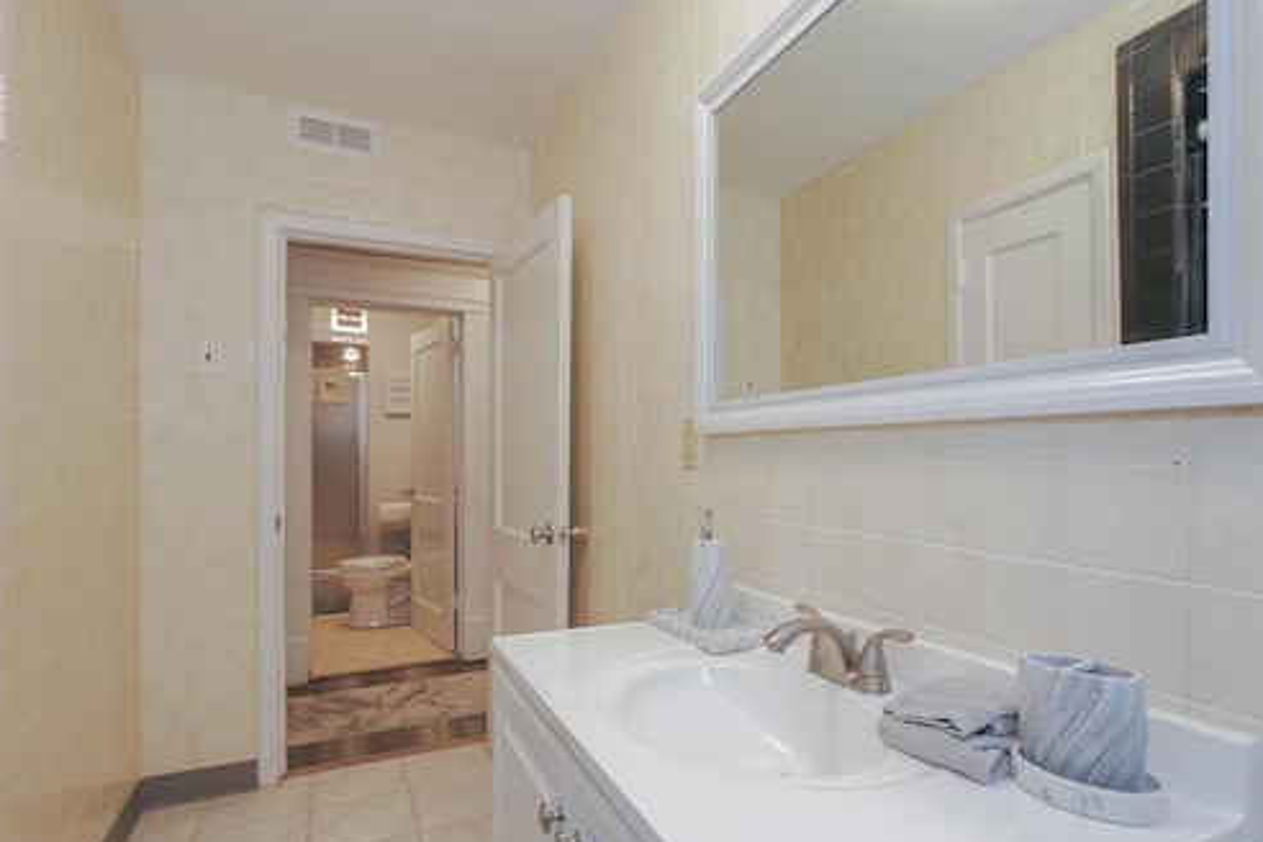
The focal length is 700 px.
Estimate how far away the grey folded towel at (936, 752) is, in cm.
76.0
